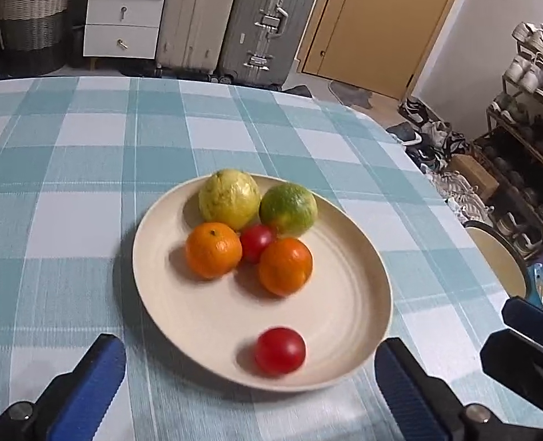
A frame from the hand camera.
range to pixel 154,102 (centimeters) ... 49.6
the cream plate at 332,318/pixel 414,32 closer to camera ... cream plate at 332,318
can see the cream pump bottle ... No.
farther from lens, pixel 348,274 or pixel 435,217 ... pixel 435,217
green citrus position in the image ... 288,209
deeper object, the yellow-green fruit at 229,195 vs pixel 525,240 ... pixel 525,240
